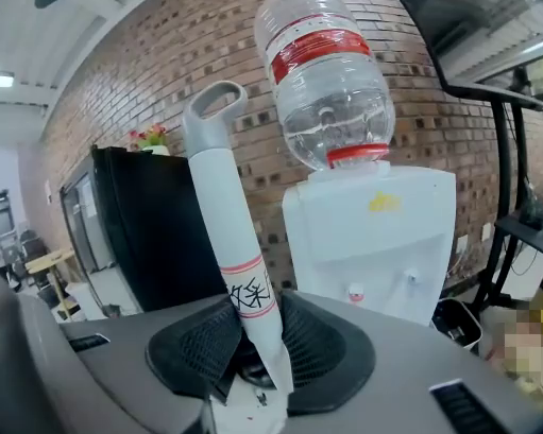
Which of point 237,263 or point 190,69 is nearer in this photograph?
point 237,263

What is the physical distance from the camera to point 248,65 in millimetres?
500

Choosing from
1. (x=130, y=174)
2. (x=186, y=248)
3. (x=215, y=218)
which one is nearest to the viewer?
(x=215, y=218)

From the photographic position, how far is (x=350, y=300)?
0.831 ft

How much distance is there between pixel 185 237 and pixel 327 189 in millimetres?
524

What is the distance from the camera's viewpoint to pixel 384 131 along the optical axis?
0.777 ft

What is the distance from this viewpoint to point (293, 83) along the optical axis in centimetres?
23.6

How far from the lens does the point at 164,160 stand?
47.5 cm

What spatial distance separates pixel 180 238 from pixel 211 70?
72.4 centimetres

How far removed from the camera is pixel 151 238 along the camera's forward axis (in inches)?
15.68

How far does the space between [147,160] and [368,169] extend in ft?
1.925

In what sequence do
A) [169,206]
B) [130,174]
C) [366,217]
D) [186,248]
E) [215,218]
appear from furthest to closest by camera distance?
[186,248] → [169,206] → [130,174] → [366,217] → [215,218]

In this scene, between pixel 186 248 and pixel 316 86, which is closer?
pixel 316 86

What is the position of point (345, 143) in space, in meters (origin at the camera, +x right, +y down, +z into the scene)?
(0.129, -0.124, 0.248)

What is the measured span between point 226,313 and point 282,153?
1.952ft

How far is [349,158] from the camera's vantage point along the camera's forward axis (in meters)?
0.248

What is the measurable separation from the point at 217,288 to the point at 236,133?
68.7 centimetres

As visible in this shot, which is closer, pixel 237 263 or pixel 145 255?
pixel 237 263

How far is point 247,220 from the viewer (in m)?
0.089

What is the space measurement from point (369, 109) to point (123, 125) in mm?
1156

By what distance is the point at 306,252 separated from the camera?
0.244 metres

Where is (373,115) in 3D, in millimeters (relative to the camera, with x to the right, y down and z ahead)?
(180, -174, 224)

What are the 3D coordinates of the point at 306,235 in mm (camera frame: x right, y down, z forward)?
(52, 27, 236)
